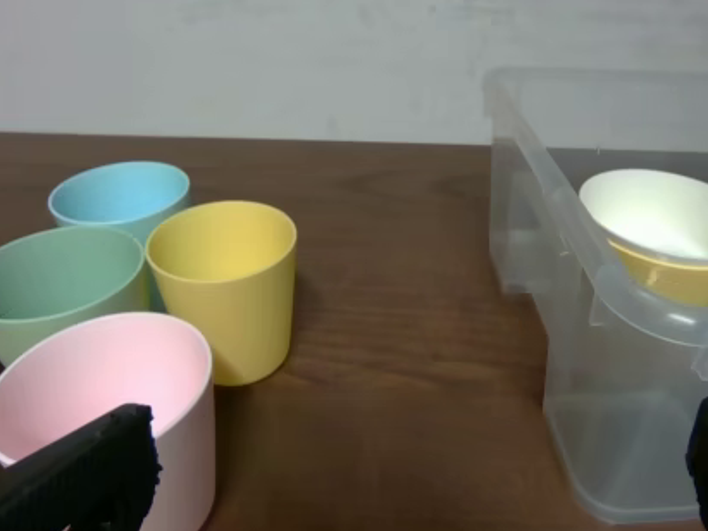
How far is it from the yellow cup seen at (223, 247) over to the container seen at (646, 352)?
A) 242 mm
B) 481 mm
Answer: A)
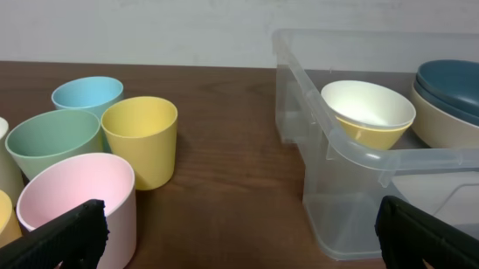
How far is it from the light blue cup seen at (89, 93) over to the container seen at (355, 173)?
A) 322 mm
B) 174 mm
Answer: A)
